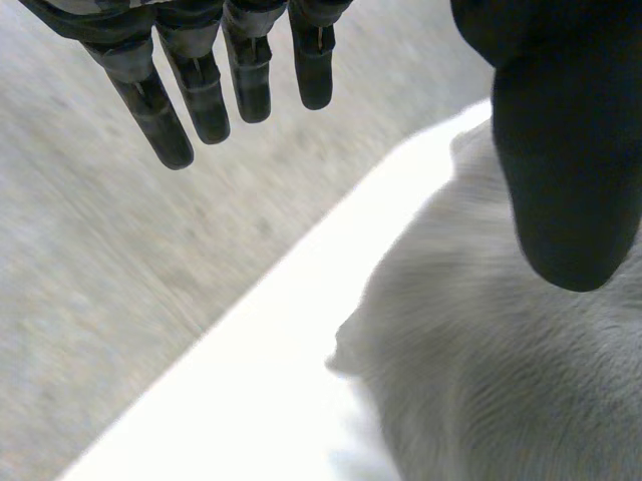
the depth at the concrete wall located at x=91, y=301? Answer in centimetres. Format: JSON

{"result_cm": 45.0}

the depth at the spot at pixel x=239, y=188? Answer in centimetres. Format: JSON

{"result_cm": 50.6}

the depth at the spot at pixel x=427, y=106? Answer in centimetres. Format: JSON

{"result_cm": 62.2}

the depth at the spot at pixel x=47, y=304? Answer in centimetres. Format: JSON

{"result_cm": 43.2}

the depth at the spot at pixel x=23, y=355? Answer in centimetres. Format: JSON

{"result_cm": 43.0}

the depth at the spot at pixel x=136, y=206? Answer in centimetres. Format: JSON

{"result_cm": 45.6}

